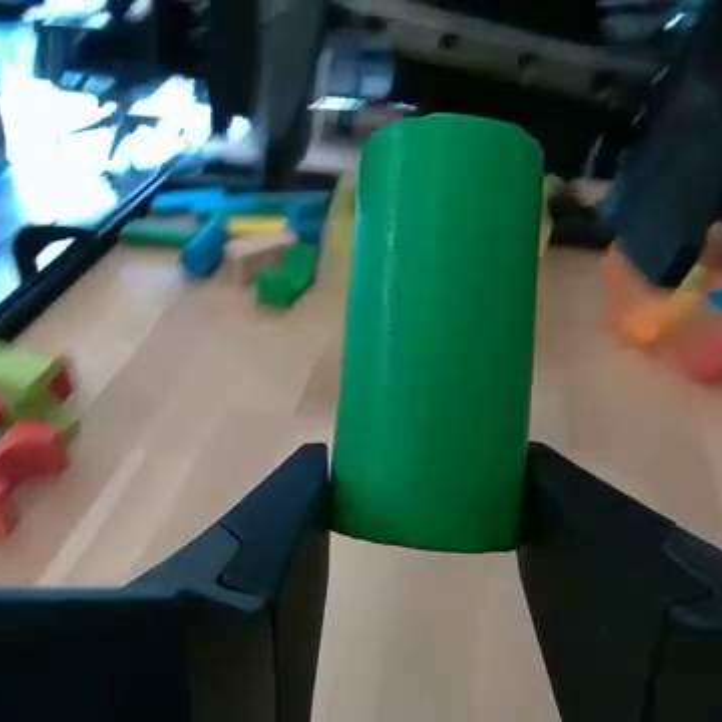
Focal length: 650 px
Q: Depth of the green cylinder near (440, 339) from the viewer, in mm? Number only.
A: 91
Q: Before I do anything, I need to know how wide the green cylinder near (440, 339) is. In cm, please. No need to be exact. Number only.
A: 3
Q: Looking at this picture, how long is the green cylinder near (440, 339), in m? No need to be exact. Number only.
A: 0.06
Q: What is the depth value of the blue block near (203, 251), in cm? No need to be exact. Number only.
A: 59
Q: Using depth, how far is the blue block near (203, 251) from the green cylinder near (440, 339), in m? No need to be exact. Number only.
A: 0.53
